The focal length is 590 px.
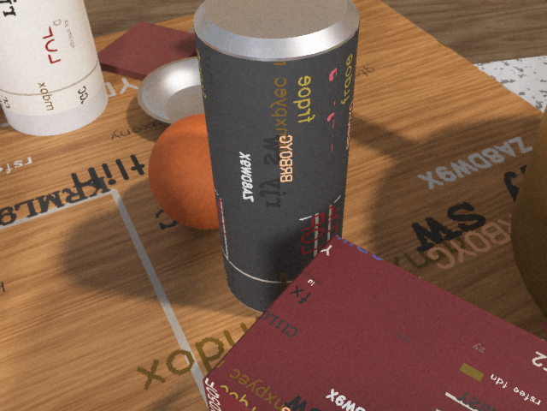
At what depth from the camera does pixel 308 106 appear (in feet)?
0.602

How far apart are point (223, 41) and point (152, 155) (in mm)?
114

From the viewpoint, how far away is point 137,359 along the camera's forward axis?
248 millimetres

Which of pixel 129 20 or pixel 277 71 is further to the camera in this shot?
pixel 129 20

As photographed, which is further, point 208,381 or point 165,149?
point 165,149

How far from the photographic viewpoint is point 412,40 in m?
0.435

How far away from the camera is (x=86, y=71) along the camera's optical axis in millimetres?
353

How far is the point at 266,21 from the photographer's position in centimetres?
17.7

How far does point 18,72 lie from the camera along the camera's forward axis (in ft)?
1.085

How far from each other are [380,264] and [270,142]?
0.171 feet

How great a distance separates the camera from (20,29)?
0.314 meters

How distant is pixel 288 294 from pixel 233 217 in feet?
0.194

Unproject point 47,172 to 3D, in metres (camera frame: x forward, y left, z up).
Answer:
(0.337, 0.129, 0.019)

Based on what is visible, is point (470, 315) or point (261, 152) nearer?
point (470, 315)

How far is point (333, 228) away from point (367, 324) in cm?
7.3

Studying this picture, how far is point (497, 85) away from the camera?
1.279ft

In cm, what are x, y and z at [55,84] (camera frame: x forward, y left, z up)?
(34.1, 12.6, 7.0)
